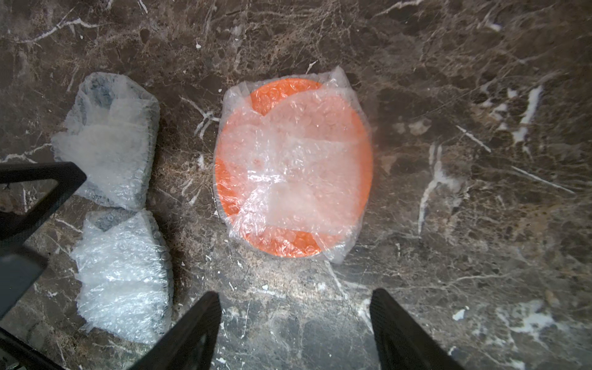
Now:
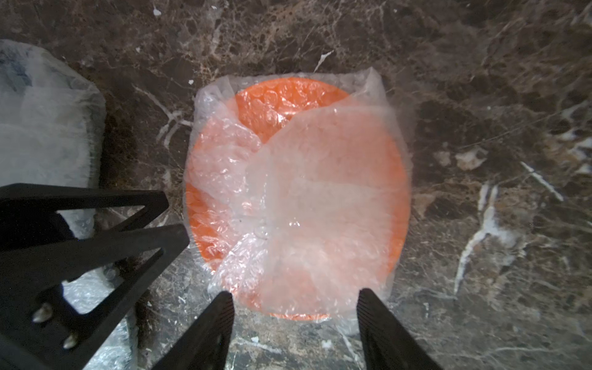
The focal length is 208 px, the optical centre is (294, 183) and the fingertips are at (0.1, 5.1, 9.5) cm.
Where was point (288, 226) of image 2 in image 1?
[285, 174]
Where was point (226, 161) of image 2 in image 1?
[243, 135]
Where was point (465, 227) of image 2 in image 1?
[421, 178]
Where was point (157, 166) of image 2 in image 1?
[194, 152]
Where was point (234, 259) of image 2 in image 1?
[248, 210]
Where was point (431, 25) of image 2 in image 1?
[383, 37]
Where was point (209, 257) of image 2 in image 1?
[230, 213]
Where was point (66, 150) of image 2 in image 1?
[134, 142]
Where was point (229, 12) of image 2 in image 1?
[246, 41]
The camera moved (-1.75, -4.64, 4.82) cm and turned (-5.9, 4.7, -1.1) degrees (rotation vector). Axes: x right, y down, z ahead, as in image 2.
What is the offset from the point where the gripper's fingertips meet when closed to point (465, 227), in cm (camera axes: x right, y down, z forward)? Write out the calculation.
Match in image 1: (421, 178)
Lens distortion: small
With the camera's turn undone = (421, 178) rotated by (5.9, -4.7, 1.1) degrees = (400, 159)
Parallax in y = 159 - 227 = -68 px
Pixels from centre = 159 - 183 = -24 px
Depth = (focal length * move down - pixels from centre * move ahead) / parallax = (208 * (-4.64) - (-24) * 4.82) / (-68) = (-965.12 - (-115.68)) / (-68) = -849.44 / (-68) = 12.5 cm
Right of the camera = (x - centre x) * depth / focal length = (465 - 294) * 12.5 / 208 = 10.3 cm
Down from the camera = (y - centre y) * depth / focal length = (227 - 183) * 12.5 / 208 = 2.6 cm
Offset = (right, down, depth) - fingertips = (10.3, 2.6, 12.5) - (0.1, 5.1, 9.5) = (10.2, -2.5, 3.0) cm
Between the fingers? no
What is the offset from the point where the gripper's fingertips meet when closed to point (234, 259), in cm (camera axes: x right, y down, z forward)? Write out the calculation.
Match in image 1: (248, 210)
Lens distortion: small
With the camera's turn undone = (248, 210) rotated by (5.9, -4.7, 1.1) degrees = (230, 188)
Parallax in y = 188 - 259 = -71 px
Pixels from centre = 188 - 183 = 5 px
Depth = (focal length * move down - pixels from centre * move ahead) / parallax = (208 * (-4.64) - 5 * 4.82) / (-71) = (-965.12 - 24.1) / (-71) = -989.22 / (-71) = 13.9 cm
Right of the camera: about -4.1 cm
Down from the camera: about 4.8 cm
Offset = (right, down, depth) - fingertips = (-4.1, 4.8, 13.9) - (0.1, 5.1, 9.5) = (-4.2, -0.3, 4.4) cm
Between the fingers? no
